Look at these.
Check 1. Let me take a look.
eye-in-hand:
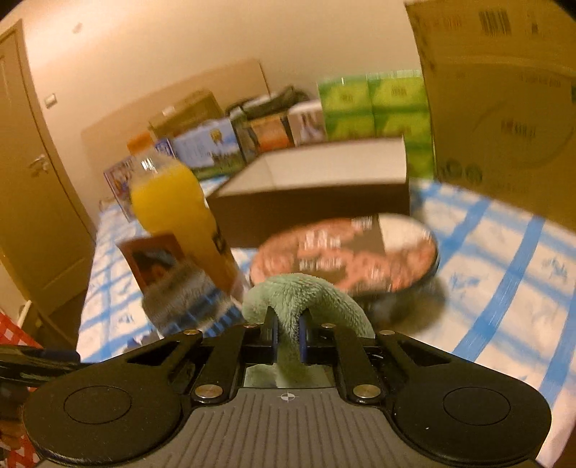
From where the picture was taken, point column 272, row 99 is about 1432 mm away.
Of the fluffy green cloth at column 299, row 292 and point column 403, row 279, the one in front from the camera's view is the fluffy green cloth at column 299, row 292.
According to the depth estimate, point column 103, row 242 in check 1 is 813 mm from the camera.
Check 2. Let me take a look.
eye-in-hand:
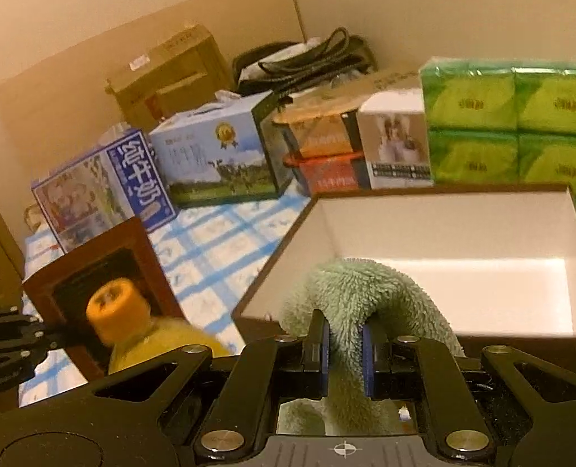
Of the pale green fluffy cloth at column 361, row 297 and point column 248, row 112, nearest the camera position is the pale green fluffy cloth at column 361, row 297.
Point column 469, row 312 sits 458 mm from the camera.
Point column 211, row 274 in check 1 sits 326 mm from the camera.
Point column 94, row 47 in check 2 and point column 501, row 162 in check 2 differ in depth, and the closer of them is point column 501, row 162 in check 2.
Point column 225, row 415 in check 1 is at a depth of 48 mm.
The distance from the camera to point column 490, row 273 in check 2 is 496 mm.
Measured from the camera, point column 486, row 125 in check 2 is 482 mm away.
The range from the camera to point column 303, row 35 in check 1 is 1172 mm.
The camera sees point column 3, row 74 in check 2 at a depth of 1269 mm.
